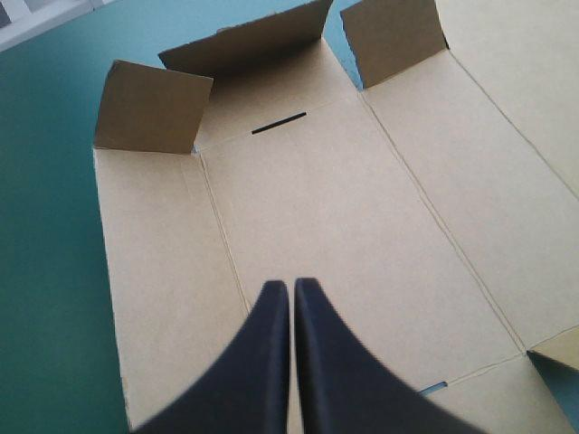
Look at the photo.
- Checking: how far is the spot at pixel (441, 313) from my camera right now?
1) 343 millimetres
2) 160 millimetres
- 1
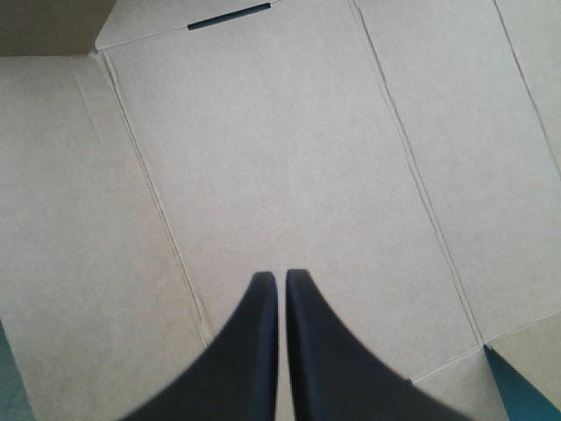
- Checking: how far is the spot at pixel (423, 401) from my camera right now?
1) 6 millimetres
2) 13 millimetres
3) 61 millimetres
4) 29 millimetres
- 3
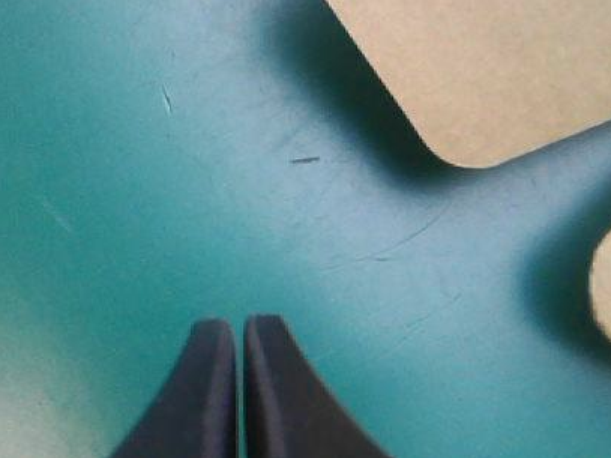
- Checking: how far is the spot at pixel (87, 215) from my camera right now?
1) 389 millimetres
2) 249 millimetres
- 2
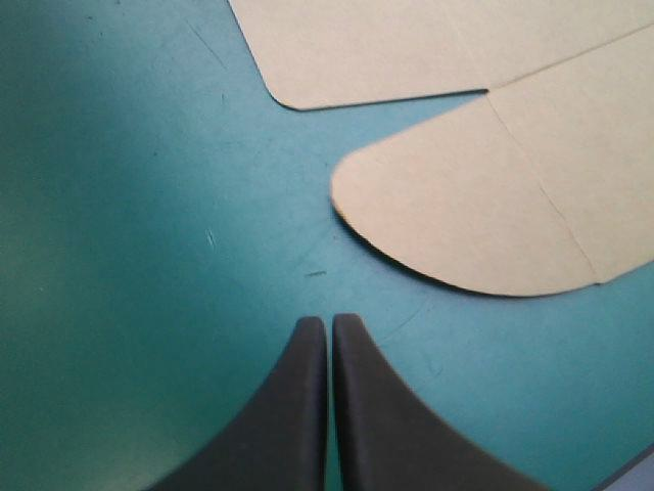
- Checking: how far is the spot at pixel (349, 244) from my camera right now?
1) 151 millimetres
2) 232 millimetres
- 2
